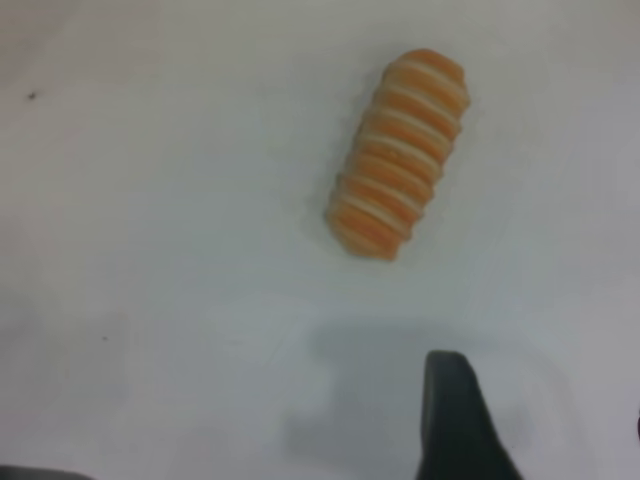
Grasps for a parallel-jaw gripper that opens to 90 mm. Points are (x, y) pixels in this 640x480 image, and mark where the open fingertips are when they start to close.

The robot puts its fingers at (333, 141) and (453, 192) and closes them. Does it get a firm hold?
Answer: Yes

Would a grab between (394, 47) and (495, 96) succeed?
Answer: No

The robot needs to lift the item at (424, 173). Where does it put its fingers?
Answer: [[339, 133], [453, 183]]

